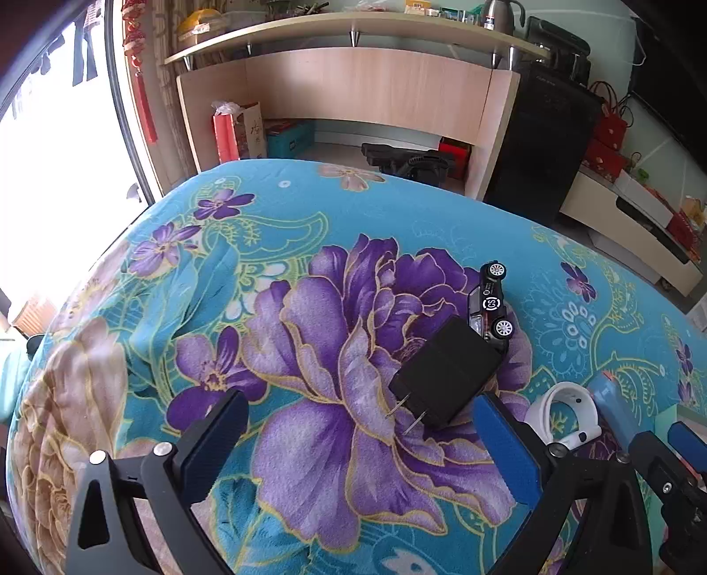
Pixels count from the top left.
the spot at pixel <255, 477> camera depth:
4.5 inches
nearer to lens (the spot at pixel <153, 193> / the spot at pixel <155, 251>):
the spot at pixel <155, 251>
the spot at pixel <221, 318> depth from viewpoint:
6.4 inches
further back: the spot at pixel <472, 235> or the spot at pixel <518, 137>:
the spot at pixel <518, 137>
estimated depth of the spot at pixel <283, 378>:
5.7 inches
